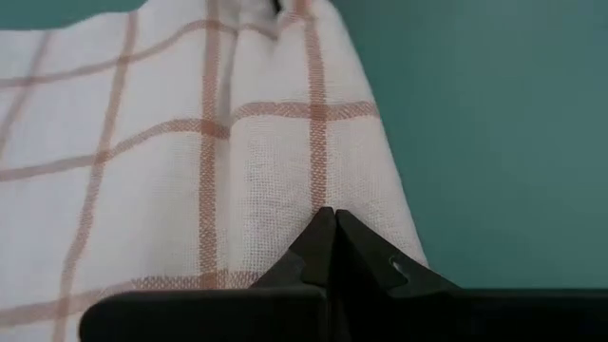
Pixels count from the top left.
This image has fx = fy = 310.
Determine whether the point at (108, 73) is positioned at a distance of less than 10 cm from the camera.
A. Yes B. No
B
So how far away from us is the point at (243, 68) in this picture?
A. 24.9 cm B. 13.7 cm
B
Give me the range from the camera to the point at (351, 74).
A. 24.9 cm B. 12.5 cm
B
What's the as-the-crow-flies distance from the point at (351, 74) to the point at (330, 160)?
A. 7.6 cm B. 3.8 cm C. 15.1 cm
B
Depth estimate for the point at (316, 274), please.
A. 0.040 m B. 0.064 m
B
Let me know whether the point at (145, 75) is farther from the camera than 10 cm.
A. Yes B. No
A
